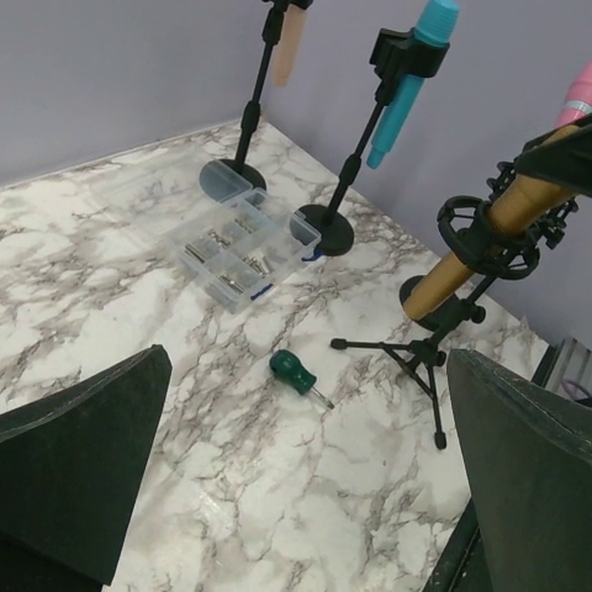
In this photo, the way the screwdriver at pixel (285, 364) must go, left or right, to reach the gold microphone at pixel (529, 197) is right.
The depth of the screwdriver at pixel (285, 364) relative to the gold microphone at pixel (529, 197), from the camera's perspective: farther.
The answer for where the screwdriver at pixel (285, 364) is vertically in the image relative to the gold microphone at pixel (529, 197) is down.
